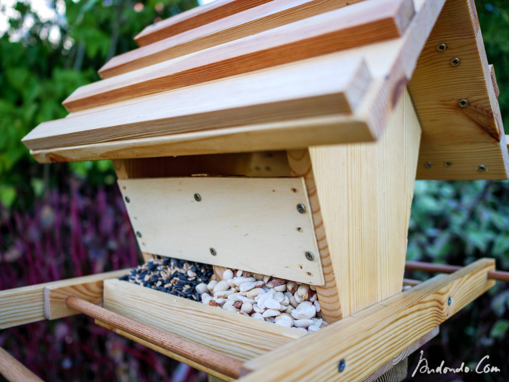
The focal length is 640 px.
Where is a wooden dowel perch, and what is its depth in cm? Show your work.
Position in the image: (160, 338)
Edges: (66, 300), (239, 370)
Span in the image = √((239 - 66)² + (370 - 300)²) = 187 px
Real span ≈ 16.0 cm
Distance from the camera = focal length × real span / span in the image = 640 × 16.0 / 187 = 54.8 cm
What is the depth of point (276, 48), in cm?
50.7
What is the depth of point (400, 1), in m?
0.477
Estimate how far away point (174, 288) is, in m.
0.701
